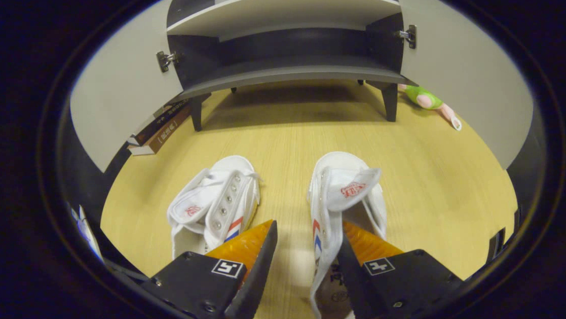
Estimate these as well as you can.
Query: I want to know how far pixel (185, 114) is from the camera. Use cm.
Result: 45.3cm
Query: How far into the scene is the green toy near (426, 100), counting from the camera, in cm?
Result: 29.2cm
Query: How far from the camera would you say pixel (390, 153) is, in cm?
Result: 24.1cm
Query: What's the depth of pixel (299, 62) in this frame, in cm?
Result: 30.7cm
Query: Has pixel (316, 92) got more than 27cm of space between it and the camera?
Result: Yes
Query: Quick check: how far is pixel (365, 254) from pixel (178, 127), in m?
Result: 0.550m
